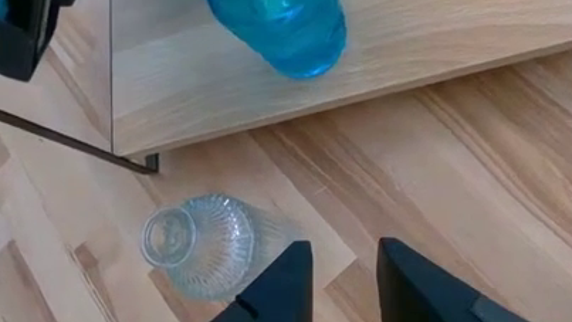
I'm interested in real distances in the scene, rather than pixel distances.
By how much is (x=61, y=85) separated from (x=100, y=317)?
22.0 cm

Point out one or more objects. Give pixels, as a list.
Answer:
- clear ribbed vase (200, 244)

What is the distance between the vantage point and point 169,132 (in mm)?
334

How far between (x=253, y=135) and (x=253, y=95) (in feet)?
0.17

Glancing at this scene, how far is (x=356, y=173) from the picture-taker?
1.071 ft

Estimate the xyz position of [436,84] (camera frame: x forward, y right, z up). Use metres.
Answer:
(0.324, 0.106, 0.054)

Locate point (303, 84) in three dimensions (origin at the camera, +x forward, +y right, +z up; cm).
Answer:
(30.8, 1.1, 5.0)

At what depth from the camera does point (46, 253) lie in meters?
0.40

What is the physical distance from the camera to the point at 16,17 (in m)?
0.21

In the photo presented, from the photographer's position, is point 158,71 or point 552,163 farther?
point 158,71

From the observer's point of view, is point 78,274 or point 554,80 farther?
point 78,274

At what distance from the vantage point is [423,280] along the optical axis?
0.08 meters

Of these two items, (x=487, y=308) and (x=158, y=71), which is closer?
(x=487, y=308)

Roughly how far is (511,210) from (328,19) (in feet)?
0.54

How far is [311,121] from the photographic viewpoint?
1.146 ft

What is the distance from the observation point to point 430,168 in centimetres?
31.0

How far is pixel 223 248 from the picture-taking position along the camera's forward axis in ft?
0.76

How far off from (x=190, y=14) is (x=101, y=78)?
128 millimetres
